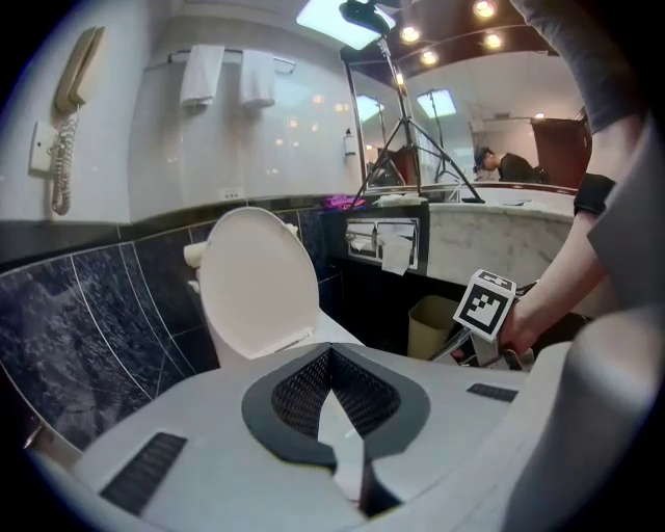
Q1. What's the distance from my viewpoint to pixel 358,243? (Unit: cm) A rough figure will do.
A1. About 61cm.

Q2. Which is closer to where the photo was taken from, pixel 207,228 or pixel 428,349?
A2. Pixel 207,228.

Q3. By what amount is pixel 326,188 deeper than pixel 256,334? (Unit: cm) A rough figure will do.
A3. About 37cm.

